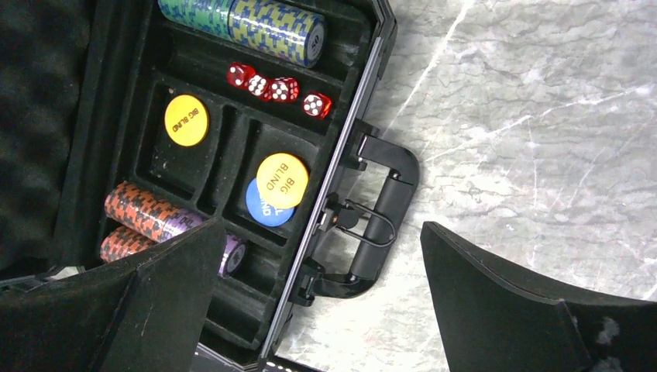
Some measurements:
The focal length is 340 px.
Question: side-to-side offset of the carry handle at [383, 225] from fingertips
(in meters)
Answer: right by 0.045 m

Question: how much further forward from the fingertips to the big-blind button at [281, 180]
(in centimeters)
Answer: about 11.0 cm

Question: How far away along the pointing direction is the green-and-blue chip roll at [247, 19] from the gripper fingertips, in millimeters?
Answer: about 175 mm

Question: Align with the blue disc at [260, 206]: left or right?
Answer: left

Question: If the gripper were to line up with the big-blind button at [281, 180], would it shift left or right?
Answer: left

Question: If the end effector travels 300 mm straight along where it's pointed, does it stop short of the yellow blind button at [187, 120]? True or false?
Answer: false

